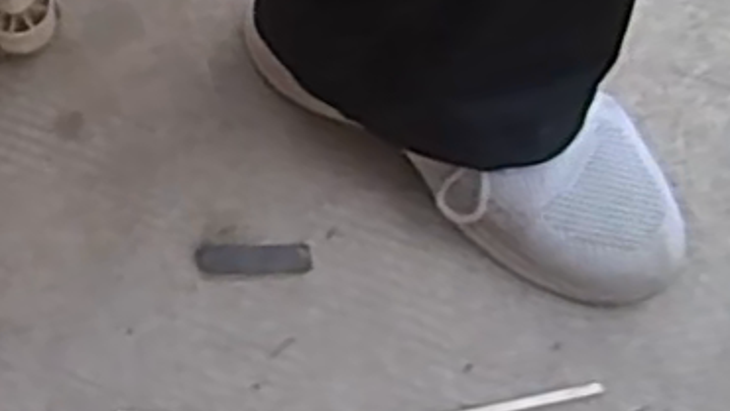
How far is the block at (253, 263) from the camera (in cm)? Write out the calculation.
Endpoints: (193, 260), (313, 261)
True size ~ 6.0 cm
Size in the image = sqrt((313 - 193)**2 + (261 - 260)**2) = 120 px
Focal length ~ 1120 px
Depth = focal length * true size / size in the image = 1120 * 6.0 / 120 = 56.0 cm
